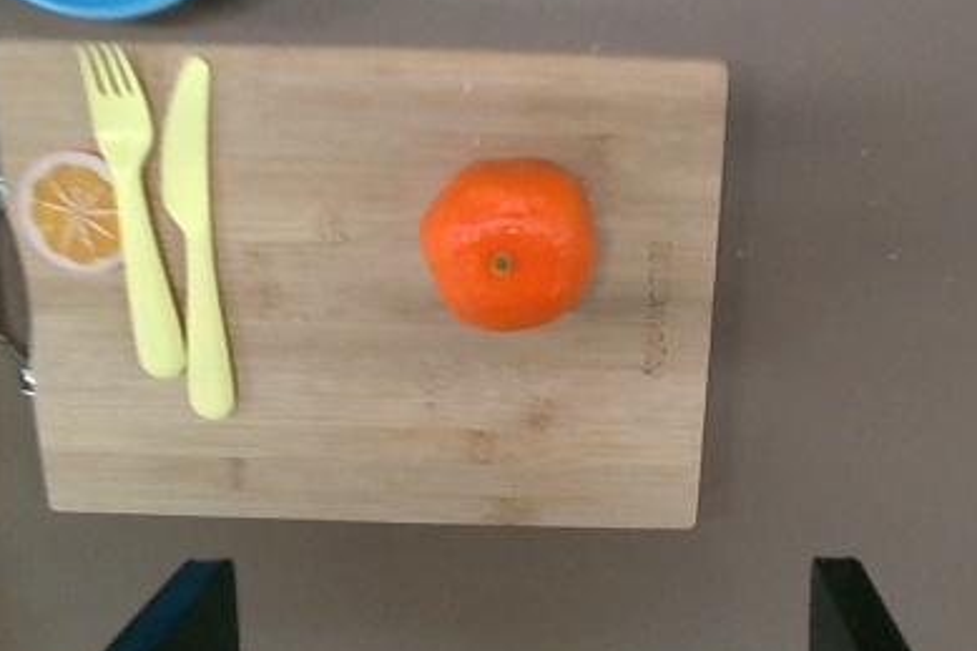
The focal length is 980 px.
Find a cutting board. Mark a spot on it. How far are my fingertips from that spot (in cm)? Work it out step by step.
Where the fingertips would meet: pixel (526, 580), depth ≈ 16.4 cm
Cutting board: pixel (398, 413), depth ≈ 47.7 cm
Ahead = object depth - fingertip depth = 47.7 - 16.4 = 31.3 cm
Right of the fingertips ≈ -8.3 cm
Down from the fingertips ≈ 3.6 cm
Distance = sqrt(ahead^2 + right^2 + down^2) = sqrt(31.3^2 + (-8.3)^2 + 3.6^2) = 32.6 cm
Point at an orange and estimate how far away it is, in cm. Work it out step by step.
Location: (511, 240)
Edges: (483, 161), (538, 325)
Size in the image = sqrt((538 - 483)^2 + (325 - 161)^2) = 173 px
Real size ≈ 7.3 cm
Distance from the camera = focal length * real size / size in the image = 980 * 7.3 / 173 = 41.4 cm
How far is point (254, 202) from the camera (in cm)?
44.7
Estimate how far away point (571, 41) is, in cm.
44.3
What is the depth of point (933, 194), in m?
0.464
